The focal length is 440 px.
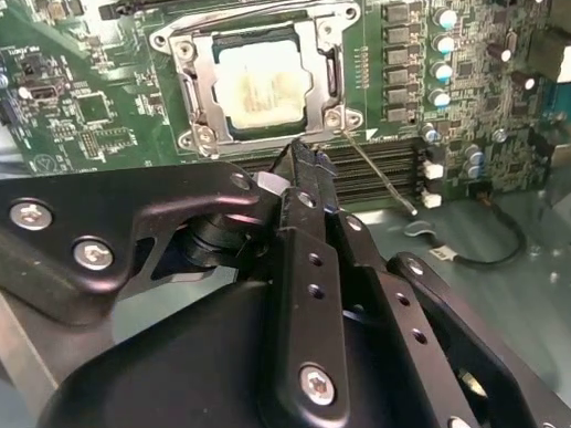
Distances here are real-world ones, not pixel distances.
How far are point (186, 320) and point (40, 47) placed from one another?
0.655ft

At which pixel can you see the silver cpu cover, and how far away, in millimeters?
[337,64], 217 millimeters

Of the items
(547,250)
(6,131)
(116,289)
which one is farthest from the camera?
(6,131)

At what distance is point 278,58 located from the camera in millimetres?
210

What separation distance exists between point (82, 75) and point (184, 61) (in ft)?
0.18

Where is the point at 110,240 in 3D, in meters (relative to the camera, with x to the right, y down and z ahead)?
(-0.029, 0.004, 0.073)

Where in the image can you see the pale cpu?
(261, 85)

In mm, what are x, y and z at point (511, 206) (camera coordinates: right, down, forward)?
(134, -5, 262)

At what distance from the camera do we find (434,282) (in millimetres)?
115

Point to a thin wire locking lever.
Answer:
(395,192)

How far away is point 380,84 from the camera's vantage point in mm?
228

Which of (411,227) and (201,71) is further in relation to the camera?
(411,227)

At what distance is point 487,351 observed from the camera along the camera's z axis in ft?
0.32

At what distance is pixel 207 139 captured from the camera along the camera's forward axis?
0.779ft

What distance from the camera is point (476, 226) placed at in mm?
255

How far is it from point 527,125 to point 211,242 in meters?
0.21

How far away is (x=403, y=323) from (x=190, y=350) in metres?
0.04

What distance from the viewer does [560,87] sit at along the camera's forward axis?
22.6 centimetres

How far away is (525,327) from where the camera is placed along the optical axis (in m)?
0.20

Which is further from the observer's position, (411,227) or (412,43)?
(411,227)
